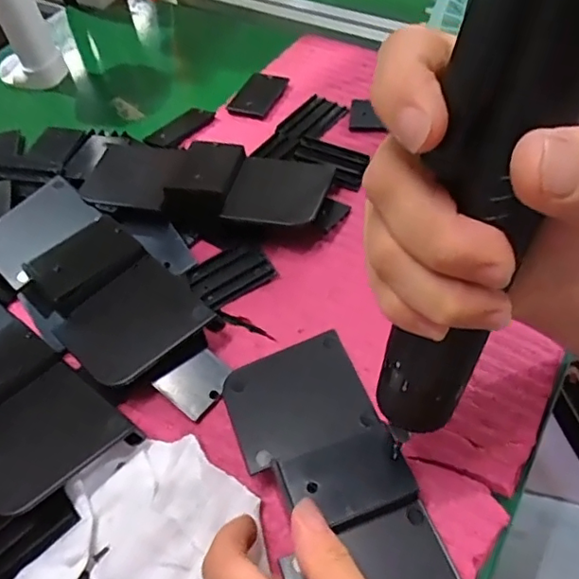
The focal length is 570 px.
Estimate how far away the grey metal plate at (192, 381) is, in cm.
32.4
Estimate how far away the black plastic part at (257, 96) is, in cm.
49.6
